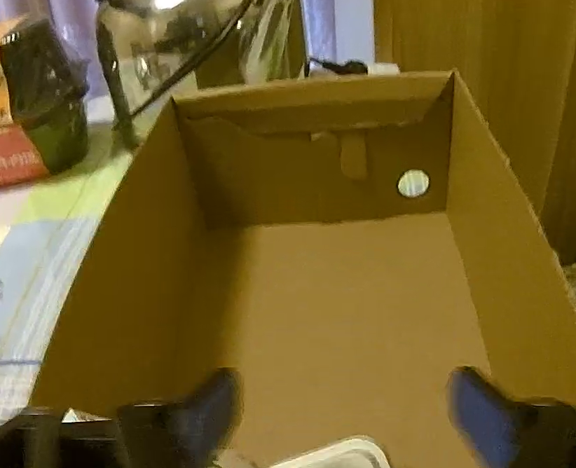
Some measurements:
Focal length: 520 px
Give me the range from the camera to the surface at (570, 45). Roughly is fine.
64 cm.
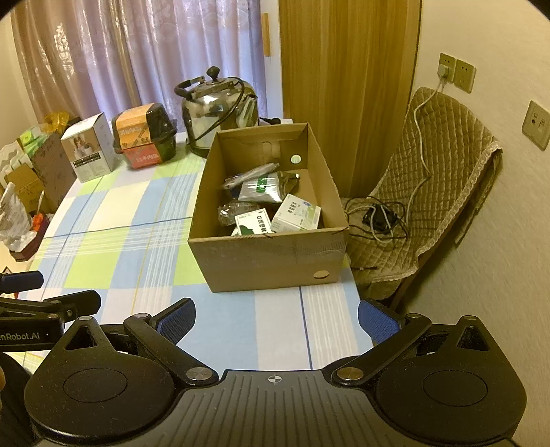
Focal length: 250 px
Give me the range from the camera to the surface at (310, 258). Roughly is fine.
36 cm.
